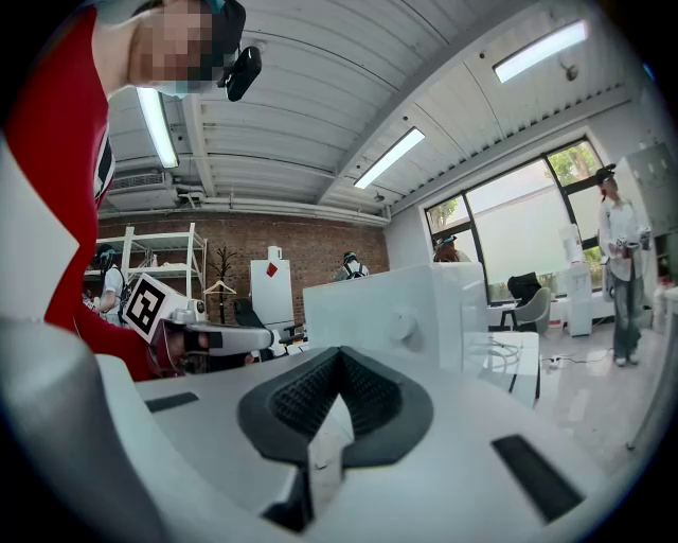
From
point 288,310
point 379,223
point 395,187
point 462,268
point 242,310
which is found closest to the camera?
point 462,268

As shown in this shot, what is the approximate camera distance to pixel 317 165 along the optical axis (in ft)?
7.08

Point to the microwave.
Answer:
(392,309)

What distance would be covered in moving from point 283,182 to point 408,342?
2.89 meters

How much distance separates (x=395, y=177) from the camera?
2.56m

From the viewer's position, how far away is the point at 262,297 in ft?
6.12

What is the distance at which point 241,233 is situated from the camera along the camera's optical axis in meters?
2.39

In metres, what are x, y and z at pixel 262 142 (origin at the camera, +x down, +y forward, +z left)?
(-1.581, 1.570, 0.972)

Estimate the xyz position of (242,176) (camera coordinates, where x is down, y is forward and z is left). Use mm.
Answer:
(-1443, 2055, 1524)

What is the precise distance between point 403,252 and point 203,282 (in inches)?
149.20

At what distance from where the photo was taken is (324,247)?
306.9 centimetres

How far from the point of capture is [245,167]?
74.78 inches

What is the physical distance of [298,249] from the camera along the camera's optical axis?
110.85 inches

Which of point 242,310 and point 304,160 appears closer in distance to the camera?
point 242,310

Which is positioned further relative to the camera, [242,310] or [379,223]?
[379,223]

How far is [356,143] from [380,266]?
2.57 m

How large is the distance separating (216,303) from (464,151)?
14.796 feet

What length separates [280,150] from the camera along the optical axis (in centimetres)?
174.8
